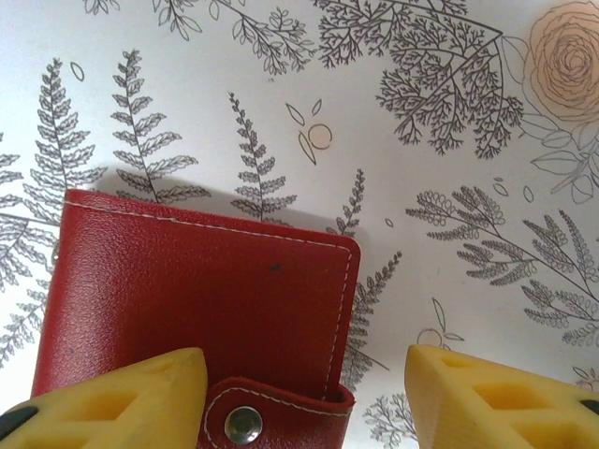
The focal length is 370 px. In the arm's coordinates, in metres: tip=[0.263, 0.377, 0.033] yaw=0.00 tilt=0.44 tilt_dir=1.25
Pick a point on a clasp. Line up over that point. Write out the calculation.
Clasp: pixel (243, 427)
Spot straight below the gripper: (306, 362)
Gap right in the image ≈ -0.016 m
Gap up in the image ≈ -0.012 m
Image right, in the arm's axes = (cos(yaw), sin(yaw)) = (cos(0.00), sin(0.00)) = (1.000, 0.000)
Image up, in the arm's axes = (-sin(yaw), cos(yaw)) = (0.000, 1.000)
Move = gap right × image right + gap up × image up = -0.016 × (1.000, 0.000) + (-0.012) × (0.000, 1.000) = (-0.016, -0.012) m
New position = tip + move = (0.263, 0.377) + (-0.016, -0.012) = (0.247, 0.365) m
Length of the move = √((-0.016)² + (-0.012)²) = 0.02000 m
Lined up already (within 0.02 m)? 0.02000 ≥ 0.02, so no
